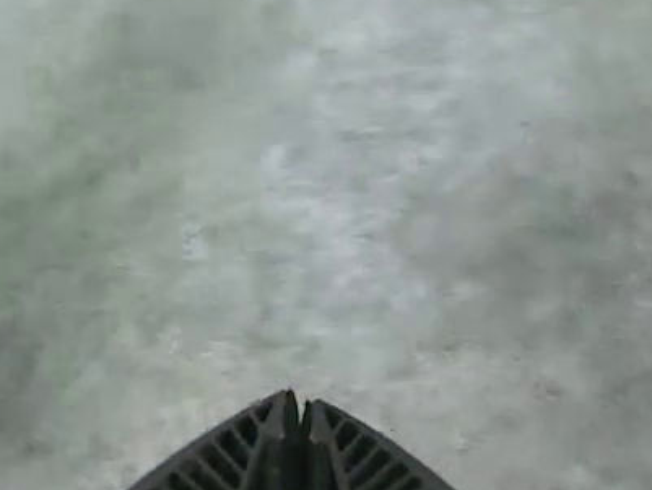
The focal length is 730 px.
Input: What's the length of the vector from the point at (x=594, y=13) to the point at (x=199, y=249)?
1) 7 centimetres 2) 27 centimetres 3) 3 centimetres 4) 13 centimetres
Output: 4) 13 centimetres
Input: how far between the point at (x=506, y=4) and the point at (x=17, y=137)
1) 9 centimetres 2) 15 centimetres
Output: 2) 15 centimetres
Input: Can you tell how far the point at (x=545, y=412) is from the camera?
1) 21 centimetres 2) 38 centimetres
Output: 1) 21 centimetres
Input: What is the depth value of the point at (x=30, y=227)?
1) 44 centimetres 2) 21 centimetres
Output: 2) 21 centimetres
